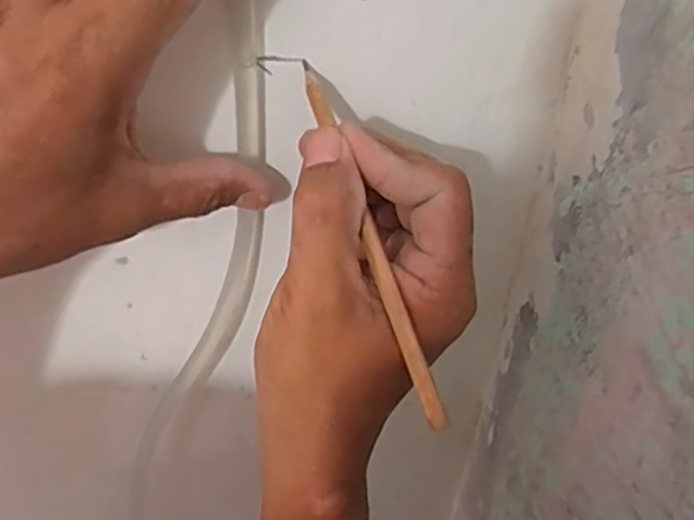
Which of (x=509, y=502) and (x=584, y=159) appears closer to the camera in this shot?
(x=584, y=159)

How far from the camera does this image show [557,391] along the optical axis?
0.344m

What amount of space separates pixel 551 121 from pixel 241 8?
0.156 meters

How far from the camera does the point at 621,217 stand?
10.52 inches

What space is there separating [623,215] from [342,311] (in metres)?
0.132

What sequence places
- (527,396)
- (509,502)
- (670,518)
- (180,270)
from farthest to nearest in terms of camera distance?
(509,502) > (527,396) > (180,270) > (670,518)

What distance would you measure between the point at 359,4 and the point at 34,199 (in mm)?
139

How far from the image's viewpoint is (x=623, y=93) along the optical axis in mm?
253

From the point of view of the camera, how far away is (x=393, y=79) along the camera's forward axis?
0.272 meters

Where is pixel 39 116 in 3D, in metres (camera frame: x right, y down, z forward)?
(-0.088, -0.041, 0.186)

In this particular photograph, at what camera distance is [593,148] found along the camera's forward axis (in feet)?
0.915

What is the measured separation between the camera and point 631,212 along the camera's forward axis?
0.260 metres

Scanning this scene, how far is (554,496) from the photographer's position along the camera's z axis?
365 millimetres

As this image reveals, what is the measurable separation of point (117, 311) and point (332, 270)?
5.87 inches

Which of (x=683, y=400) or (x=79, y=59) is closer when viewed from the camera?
(x=79, y=59)

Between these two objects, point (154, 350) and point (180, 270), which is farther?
point (154, 350)

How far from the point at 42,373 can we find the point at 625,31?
0.323m

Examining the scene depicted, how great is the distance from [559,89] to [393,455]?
290 mm

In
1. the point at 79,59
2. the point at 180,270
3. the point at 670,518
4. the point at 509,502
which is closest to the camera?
the point at 79,59

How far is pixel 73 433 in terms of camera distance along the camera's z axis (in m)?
0.373

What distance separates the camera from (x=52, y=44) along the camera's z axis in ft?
0.601

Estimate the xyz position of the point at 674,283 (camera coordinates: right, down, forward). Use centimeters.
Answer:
(12.8, 0.9, 24.1)

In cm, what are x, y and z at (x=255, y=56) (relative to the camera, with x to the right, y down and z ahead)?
(-3.6, -8.0, 25.2)
